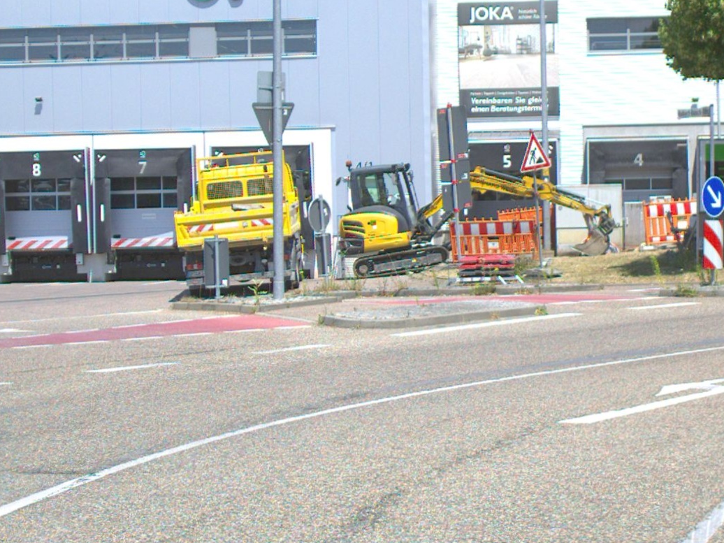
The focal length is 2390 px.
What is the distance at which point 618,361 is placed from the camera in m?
23.4

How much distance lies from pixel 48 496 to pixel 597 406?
656cm

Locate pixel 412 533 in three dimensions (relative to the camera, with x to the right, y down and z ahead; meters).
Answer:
(0.24, 1.24, 11.43)

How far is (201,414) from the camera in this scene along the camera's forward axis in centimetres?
1796

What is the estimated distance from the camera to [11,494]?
42.9 ft

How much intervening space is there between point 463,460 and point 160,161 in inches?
2582

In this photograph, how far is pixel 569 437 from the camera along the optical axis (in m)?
16.2

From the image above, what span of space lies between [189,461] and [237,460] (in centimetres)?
30

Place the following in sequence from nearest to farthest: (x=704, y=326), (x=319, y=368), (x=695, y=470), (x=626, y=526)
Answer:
(x=626, y=526), (x=695, y=470), (x=319, y=368), (x=704, y=326)

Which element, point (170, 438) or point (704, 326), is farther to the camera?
point (704, 326)

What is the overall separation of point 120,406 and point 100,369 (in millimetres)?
4214

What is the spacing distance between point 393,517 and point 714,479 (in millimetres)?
2472

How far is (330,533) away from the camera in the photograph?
11.4m

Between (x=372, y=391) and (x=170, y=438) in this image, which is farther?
(x=372, y=391)

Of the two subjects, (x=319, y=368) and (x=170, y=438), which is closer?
(x=170, y=438)

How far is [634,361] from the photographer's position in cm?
2340

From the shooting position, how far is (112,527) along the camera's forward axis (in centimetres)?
1168

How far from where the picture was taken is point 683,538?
37.1 ft

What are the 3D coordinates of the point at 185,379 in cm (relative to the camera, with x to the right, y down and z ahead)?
(-159, 97, 2151)

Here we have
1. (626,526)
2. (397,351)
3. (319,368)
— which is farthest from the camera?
(397,351)

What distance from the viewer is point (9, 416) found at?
17.8 meters

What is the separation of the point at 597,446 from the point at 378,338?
36.6 ft

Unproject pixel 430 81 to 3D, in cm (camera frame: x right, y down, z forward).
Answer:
(229, -627, 7945)
